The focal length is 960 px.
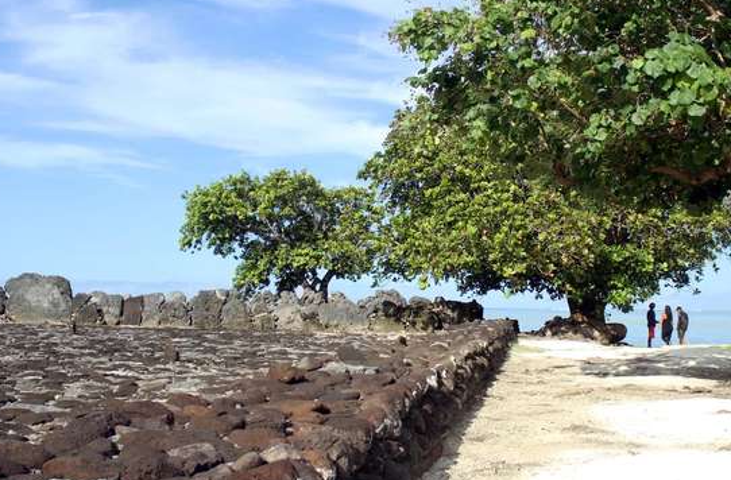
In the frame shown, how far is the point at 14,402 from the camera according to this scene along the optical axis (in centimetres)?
681

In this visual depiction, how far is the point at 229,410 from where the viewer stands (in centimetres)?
576

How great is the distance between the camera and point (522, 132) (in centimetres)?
1322

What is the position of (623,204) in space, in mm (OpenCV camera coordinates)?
(4334, -600, 15978)

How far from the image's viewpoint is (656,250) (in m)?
27.6

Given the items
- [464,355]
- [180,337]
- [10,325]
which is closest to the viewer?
[464,355]

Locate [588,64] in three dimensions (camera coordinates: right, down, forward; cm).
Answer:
(299, -236, 1277)

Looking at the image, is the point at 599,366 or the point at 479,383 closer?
the point at 479,383

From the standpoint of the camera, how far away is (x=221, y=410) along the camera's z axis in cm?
575

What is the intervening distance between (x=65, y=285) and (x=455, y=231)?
10.4 meters

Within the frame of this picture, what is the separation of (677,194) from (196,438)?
1298 centimetres

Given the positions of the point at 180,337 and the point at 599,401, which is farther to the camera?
the point at 180,337

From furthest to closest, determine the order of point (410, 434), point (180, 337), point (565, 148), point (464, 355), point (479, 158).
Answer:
point (479, 158) > point (180, 337) > point (565, 148) > point (464, 355) > point (410, 434)

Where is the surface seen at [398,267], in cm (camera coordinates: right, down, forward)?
(109, 91, 3150)

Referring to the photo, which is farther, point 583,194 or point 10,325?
point 10,325

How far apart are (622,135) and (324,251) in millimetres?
21737

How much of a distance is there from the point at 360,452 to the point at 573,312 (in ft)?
85.7

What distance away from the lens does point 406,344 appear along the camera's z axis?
43.0 ft

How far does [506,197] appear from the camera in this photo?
26.7 metres

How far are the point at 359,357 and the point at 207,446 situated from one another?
194 inches

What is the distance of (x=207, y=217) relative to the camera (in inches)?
1447

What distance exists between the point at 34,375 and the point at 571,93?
7863 millimetres

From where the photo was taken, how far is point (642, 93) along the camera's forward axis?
479 inches
